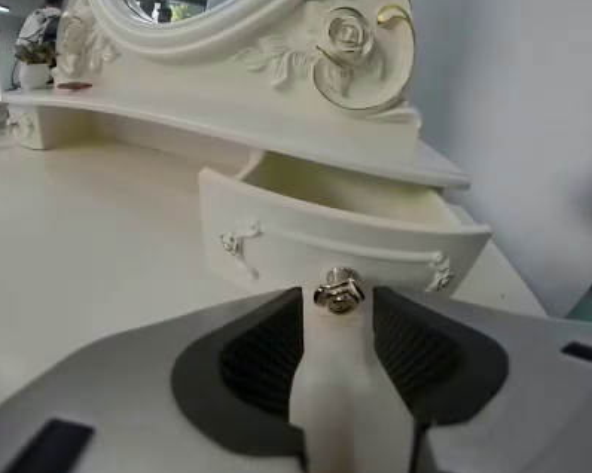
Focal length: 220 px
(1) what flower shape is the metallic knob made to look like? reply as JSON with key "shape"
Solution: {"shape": "rose"}
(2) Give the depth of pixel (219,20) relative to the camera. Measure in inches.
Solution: 7.2 inches
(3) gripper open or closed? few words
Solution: Open, with a gap between fingers
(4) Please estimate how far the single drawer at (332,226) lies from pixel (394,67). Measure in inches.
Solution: 8.7 inches
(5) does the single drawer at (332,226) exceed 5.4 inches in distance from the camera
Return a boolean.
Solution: false
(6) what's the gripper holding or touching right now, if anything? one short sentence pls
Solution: It doesn't look like it's holding anything, though the metallic knob is right by the gap between its fingertips.
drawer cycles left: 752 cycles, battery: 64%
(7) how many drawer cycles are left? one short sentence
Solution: There are 752 cycles left.
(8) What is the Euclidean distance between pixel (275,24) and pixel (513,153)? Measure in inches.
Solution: 18.3 inches
